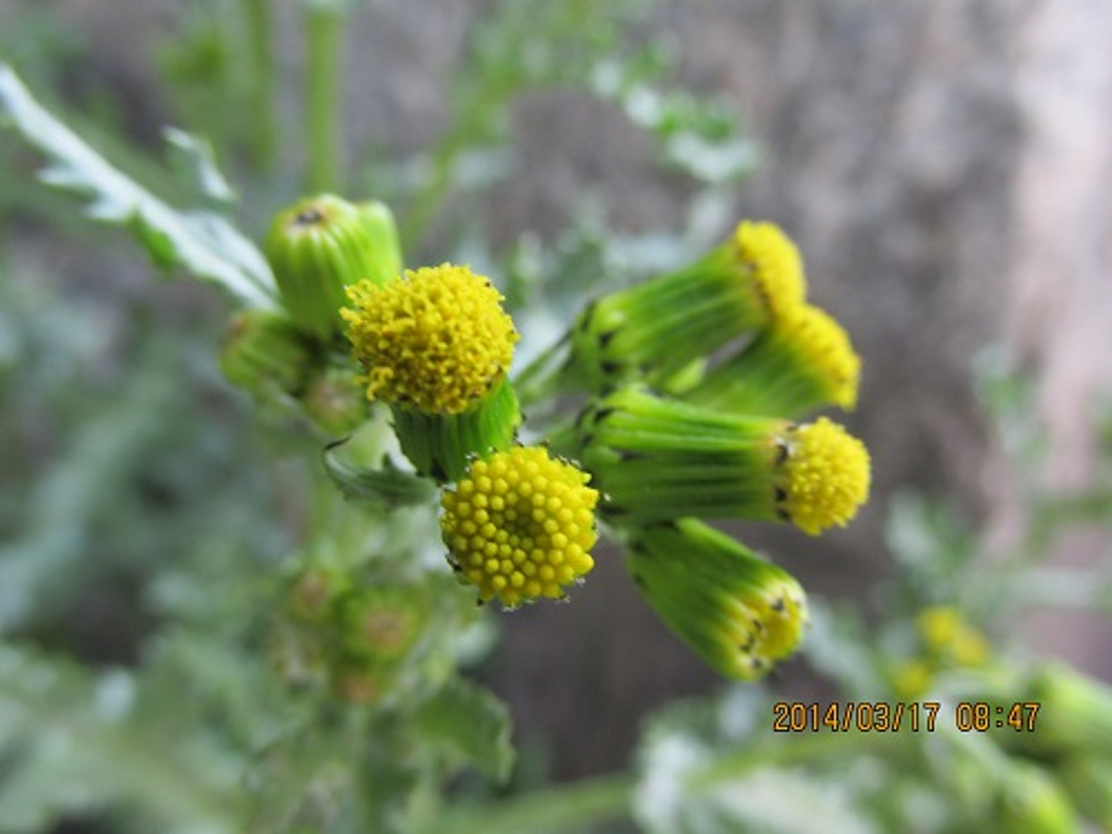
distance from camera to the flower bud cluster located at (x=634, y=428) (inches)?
2.4 in
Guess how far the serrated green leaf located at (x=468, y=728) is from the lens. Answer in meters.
0.065 m
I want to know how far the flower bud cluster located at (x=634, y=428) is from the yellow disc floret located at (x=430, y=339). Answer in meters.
0.010 m
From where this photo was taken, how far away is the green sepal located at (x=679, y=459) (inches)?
2.3 in
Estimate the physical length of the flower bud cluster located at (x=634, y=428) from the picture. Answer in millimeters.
23 mm
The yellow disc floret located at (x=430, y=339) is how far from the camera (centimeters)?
5.4 cm
